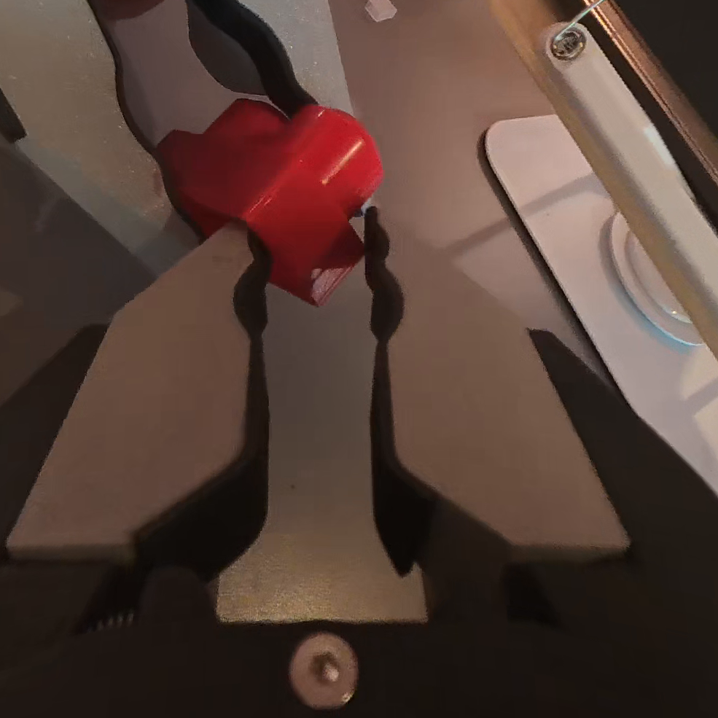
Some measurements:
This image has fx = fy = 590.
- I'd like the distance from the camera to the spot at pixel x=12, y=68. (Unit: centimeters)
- That's 10.6 centimeters.
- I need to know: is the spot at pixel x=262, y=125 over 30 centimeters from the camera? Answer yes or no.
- No
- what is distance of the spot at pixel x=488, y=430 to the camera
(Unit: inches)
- Close to 3.2 inches.
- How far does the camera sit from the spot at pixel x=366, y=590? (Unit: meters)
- It's roughly 0.200 meters from the lens.
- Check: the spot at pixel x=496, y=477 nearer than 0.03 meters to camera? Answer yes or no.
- No
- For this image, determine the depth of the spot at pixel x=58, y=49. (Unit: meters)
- Maybe 0.110 meters.
